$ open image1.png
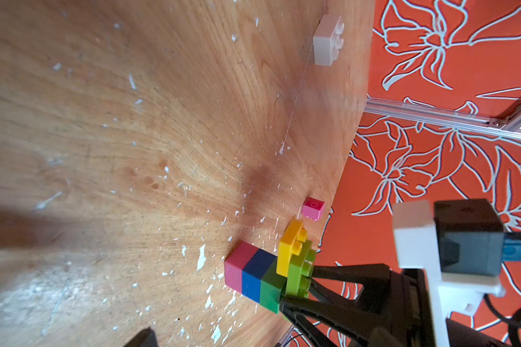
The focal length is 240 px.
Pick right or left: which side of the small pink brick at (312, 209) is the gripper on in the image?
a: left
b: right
a
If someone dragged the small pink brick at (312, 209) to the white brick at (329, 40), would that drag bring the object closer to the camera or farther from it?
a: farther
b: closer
b
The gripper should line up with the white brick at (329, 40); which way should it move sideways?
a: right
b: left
a
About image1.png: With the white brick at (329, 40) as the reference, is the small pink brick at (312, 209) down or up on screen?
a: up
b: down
b
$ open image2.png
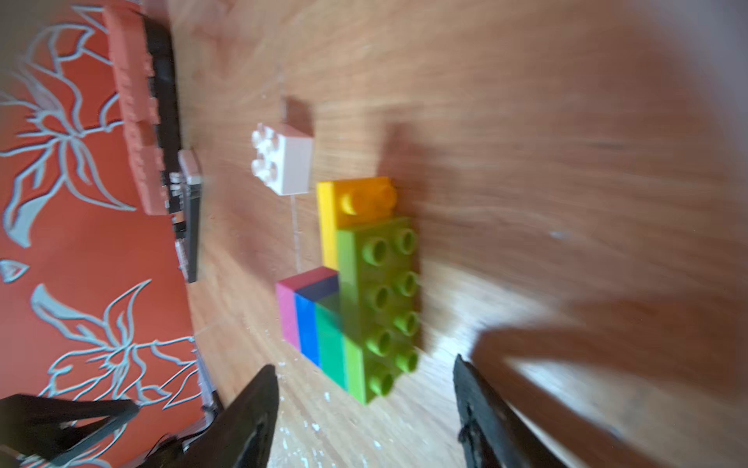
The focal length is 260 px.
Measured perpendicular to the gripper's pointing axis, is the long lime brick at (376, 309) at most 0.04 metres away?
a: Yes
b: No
a
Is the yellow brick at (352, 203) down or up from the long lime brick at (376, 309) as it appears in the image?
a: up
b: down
a
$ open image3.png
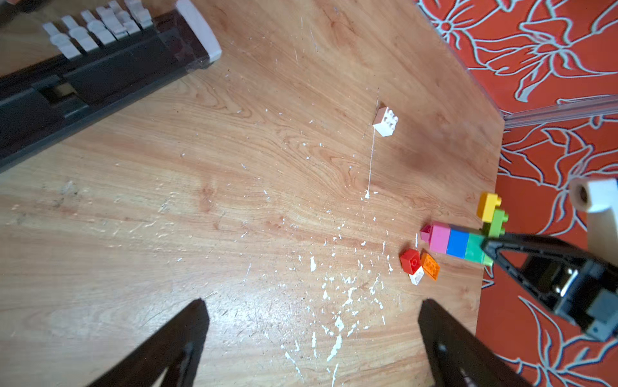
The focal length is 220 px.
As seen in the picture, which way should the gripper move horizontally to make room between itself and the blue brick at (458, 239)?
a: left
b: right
a
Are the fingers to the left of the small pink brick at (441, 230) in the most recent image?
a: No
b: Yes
b
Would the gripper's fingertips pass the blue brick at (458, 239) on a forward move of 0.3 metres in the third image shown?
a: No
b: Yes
b
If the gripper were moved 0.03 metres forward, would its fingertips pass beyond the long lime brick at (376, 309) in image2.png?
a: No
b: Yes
b
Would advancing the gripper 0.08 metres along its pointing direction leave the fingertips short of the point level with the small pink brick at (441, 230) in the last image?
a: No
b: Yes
b
